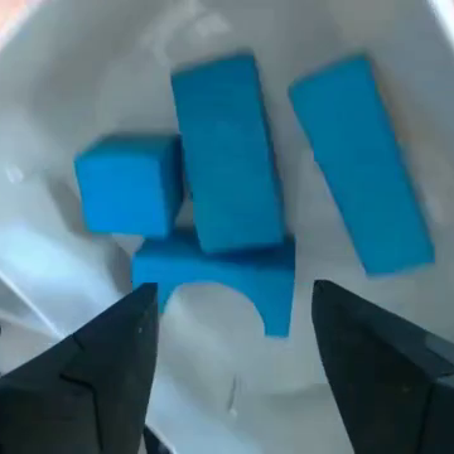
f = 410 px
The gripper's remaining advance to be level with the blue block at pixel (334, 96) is 3 cm.
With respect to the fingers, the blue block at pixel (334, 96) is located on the right.
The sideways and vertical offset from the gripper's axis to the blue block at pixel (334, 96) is 3 cm to the right and 5 cm up.
